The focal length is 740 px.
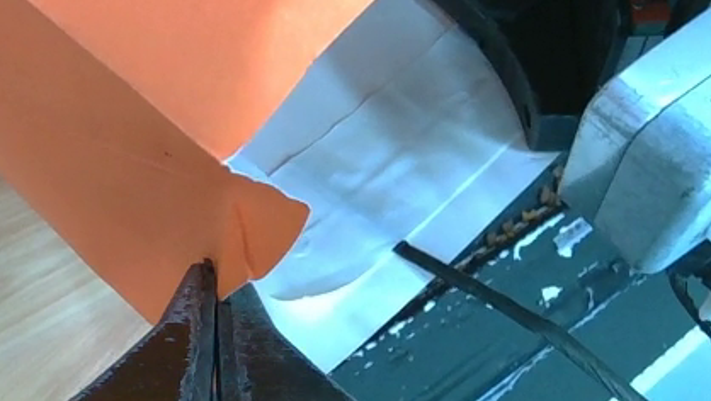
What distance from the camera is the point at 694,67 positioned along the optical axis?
13.1cm

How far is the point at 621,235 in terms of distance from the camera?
14.5 cm

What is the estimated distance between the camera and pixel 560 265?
461mm

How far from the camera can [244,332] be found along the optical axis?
10.4cm

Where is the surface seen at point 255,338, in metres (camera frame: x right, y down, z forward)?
(-0.014, 0.019, 0.102)

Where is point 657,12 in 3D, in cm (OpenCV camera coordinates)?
(6.7, -4.3, 18.0)

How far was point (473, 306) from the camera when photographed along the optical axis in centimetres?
42.5

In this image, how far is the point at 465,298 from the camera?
422 mm

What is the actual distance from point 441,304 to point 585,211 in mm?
271

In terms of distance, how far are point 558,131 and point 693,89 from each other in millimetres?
89

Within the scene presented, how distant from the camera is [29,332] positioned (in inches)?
11.62

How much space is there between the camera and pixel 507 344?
437mm

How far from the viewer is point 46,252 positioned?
30.0cm

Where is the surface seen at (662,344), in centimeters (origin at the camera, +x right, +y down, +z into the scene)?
(18.8, 9.0, 50.0)
